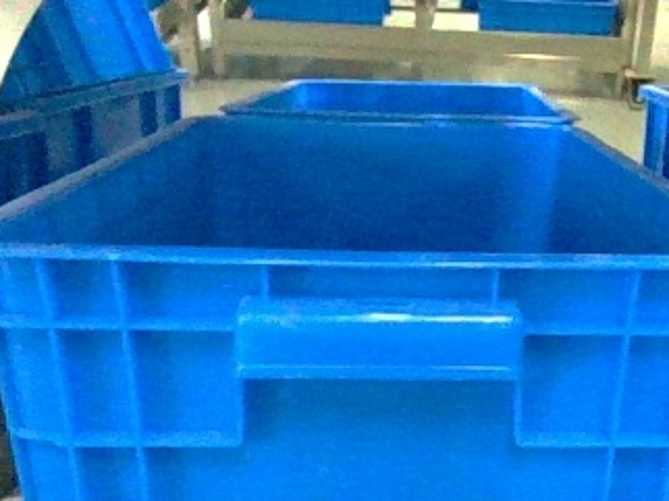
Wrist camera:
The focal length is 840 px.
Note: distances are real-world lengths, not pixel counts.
the point at (393, 287) / the point at (104, 67) distance:
72.6 centimetres
range to the point at (111, 271):
31.2 centimetres
the point at (360, 427) distance from lens:
32.7 centimetres
the point at (239, 404) or the point at (104, 67) in front:
the point at (239, 404)
